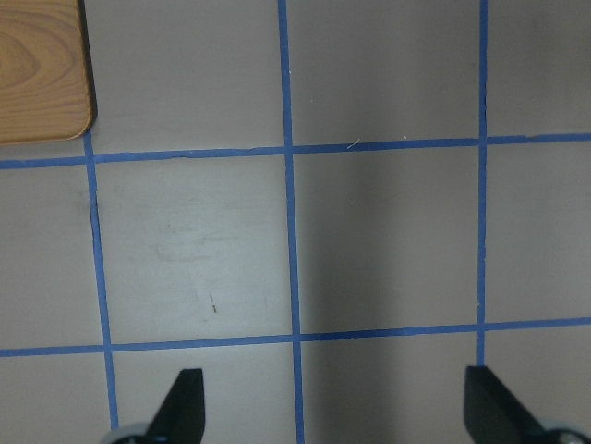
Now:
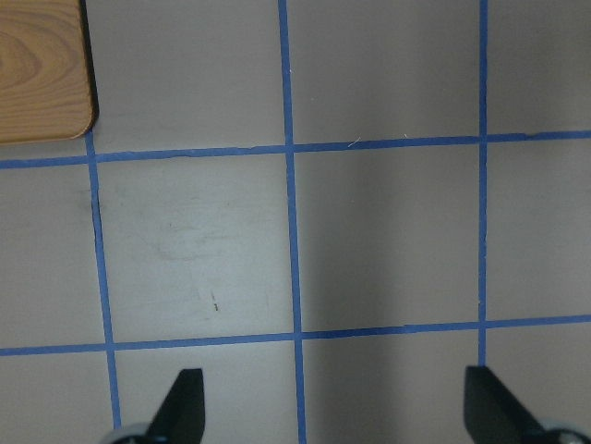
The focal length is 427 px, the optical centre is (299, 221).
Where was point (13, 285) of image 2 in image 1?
[11, 286]
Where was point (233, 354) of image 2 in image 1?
[231, 356]
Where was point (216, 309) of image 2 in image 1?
[214, 311]
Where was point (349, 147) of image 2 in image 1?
[348, 149]
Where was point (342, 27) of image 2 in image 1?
[341, 28]
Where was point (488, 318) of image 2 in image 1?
[487, 320]
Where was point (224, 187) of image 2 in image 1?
[223, 188]
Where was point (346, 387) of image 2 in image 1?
[345, 389]
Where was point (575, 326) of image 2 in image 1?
[574, 329]
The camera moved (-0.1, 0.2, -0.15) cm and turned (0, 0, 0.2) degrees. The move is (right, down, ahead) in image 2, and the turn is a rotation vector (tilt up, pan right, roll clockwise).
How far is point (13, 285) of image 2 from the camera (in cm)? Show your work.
In image 1: (11, 286)
Lens distortion: small
Corrected for the turn = (11, 286) rotated by (0, 0, -0.2) degrees = (11, 287)
Shift in x = 11 - 13 = -2 px, too small to triangulate
Depth: about 53.4 cm
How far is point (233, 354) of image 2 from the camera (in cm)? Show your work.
In image 1: (231, 356)
Lens distortion: small
Corrected for the turn = (231, 356) rotated by (0, 0, -0.2) degrees = (231, 356)
Shift in x = 231 - 233 = -2 px, too small to triangulate
Depth: about 55.3 cm
